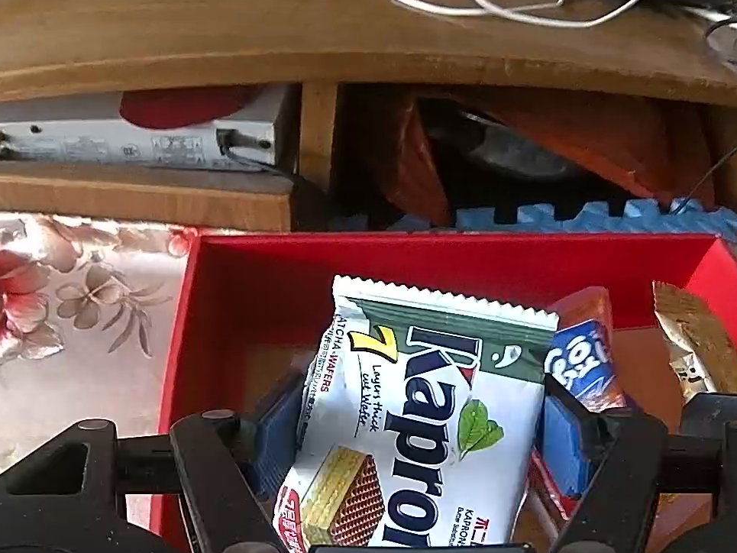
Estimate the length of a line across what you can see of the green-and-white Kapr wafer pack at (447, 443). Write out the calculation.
Physical span ≈ 5.3 cm
Opposite edges: (300, 415), (527, 459)
Span in pixels = √((527 − 300)² + (459 − 415)²) = 231 px
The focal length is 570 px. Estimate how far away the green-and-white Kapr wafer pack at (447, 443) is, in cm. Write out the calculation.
Distance from the camera = focal length × physical span / span in pixels = 570 × 5.3 / 231 = 13.1 cm
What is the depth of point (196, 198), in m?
0.300
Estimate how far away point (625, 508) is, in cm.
6.9
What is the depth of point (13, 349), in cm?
25.6
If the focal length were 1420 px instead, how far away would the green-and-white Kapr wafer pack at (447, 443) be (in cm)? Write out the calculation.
Distance from the camera = focal length × physical span / span in pixels = 1420 × 5.3 / 231 = 32.6 cm
